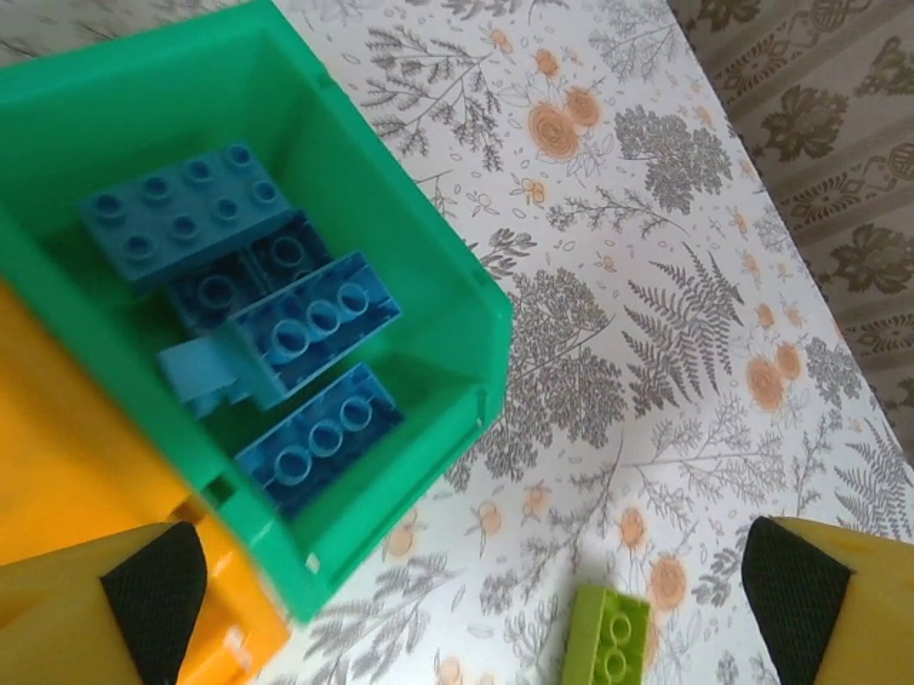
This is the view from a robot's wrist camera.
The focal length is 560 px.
If a text caption were centered exactly between the blue brick at 160,224 and the blue lego at 316,443, on which side of the caption would the blue lego at 316,443 be: right or left?
=> Right.
In OpenGL-style texture coordinates with v = 0 at the bottom of the image, which has the greater v, the blue lego at 316,443 or the blue brick at 160,224?
=> The blue brick.
If the image were rotated 180 degrees in its own plane, which side of the blue lego at 316,443 would the blue brick at 160,224 be on, right or left?
=> Right.
